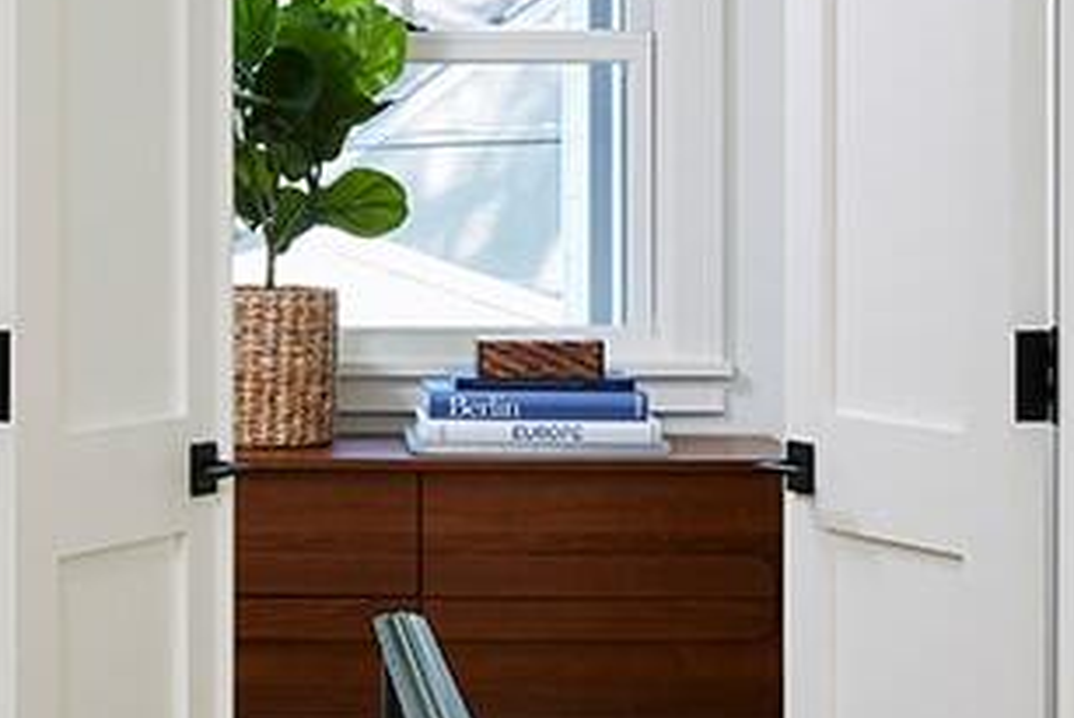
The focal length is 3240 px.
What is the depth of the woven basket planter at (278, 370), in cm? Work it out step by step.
Opposite edges: (282, 284), (282, 453)
Real size ≈ 27.6 cm
Size in the image = 453 - 284 = 169 px
Depth = focal length × real size / size in the image = 3240 × 27.6 / 169 = 529.1 cm
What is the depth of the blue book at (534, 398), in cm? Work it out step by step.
Opposite edges: (420, 397), (648, 403)
Real size ≈ 36.7 cm
Size in the image = √((648 - 420)² + (403 - 397)²) = 228 px
Depth = focal length × real size / size in the image = 3240 × 36.7 / 228 = 521.5 cm
